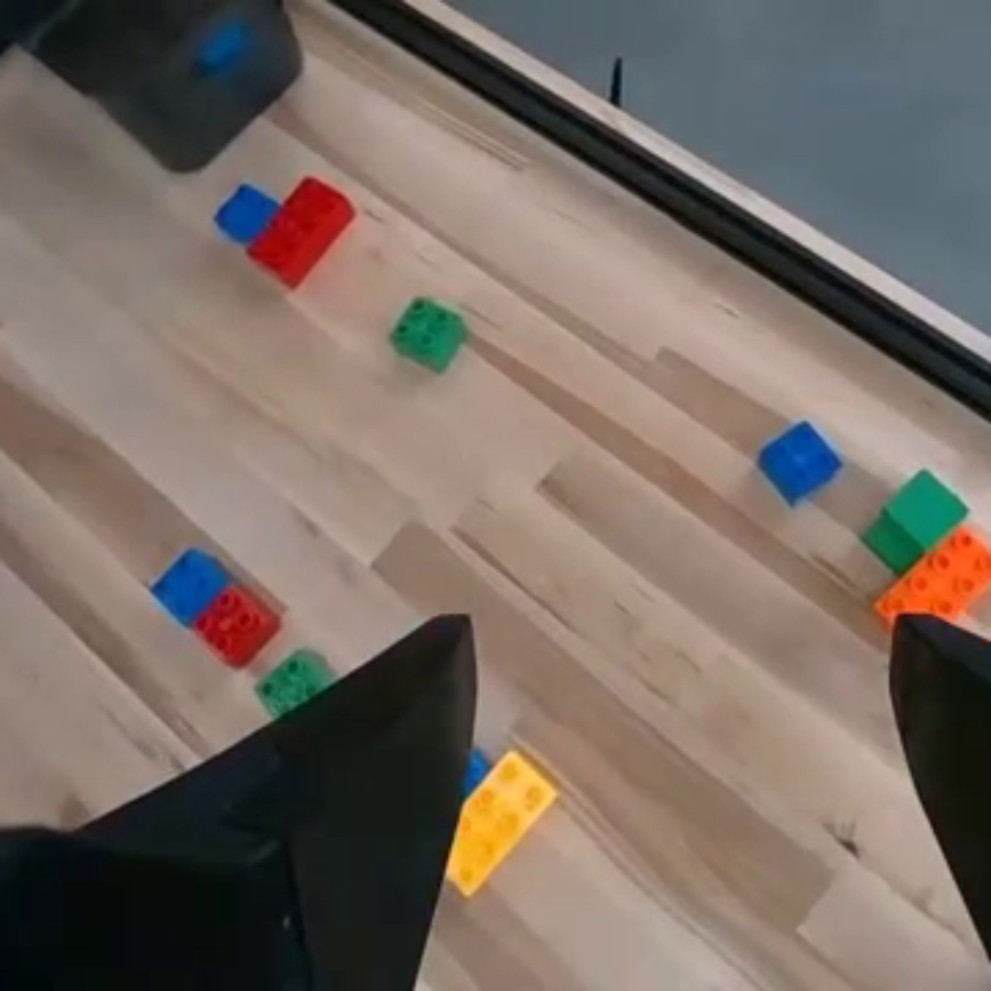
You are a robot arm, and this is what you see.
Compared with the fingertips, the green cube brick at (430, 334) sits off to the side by 114 mm to the left.
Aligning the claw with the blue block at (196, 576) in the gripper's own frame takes 234 mm to the left and 152 mm down.
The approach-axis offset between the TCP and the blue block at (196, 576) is 340 mm.
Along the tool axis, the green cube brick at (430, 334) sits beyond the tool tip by 417 mm.
